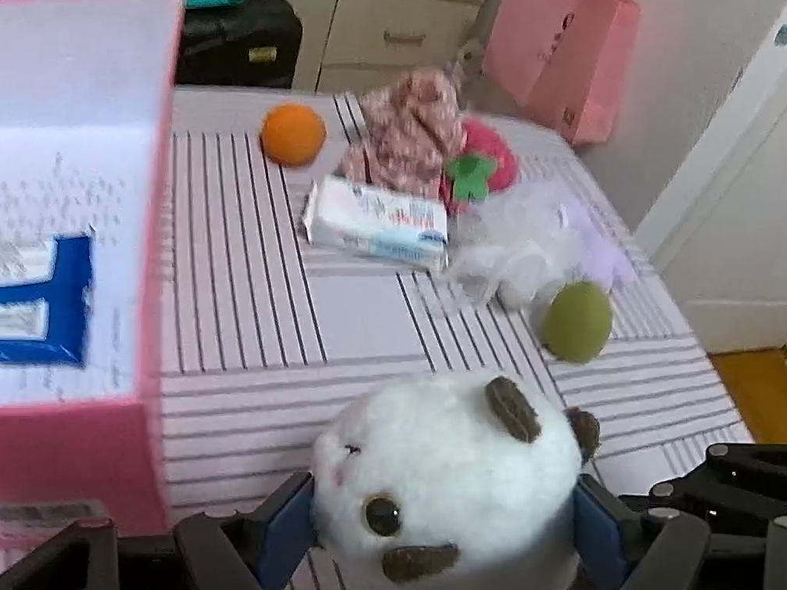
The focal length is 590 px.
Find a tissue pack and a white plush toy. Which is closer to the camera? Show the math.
Tissue pack: at (379, 224), depth ≈ 32.6 cm
White plush toy: at (450, 492), depth ≈ 13.0 cm
Compare the depths: 13.0 < 32.6
Answer: white plush toy
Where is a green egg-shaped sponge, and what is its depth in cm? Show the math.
Pixel: (579, 322)
Opposite edges: (559, 360), (597, 284)
Size in pixels = √((597 - 559)² + (360 - 284)²) = 85 px
Actual size ≈ 4.9 cm
Distance from the camera = focal length · actual size / size in pixels = 590 · 4.9 / 85 = 34.0 cm
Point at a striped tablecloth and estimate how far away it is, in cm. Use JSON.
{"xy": [244, 305], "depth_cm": 28.8}
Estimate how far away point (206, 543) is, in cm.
8.9
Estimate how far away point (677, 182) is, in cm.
85.7
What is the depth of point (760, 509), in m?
0.154
